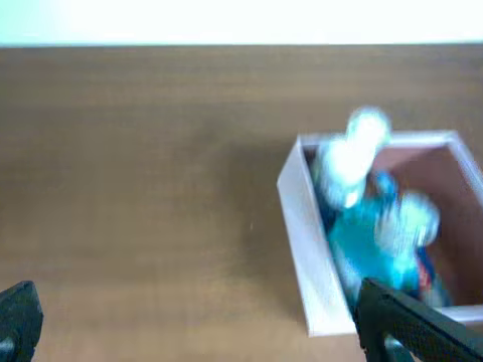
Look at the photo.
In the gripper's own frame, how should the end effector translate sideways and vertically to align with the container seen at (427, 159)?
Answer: right 28.4 cm; down 8.2 cm
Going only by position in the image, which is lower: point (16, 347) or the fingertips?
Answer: point (16, 347)
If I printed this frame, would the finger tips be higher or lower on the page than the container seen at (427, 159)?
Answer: lower
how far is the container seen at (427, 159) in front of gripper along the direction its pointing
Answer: 30.9 cm
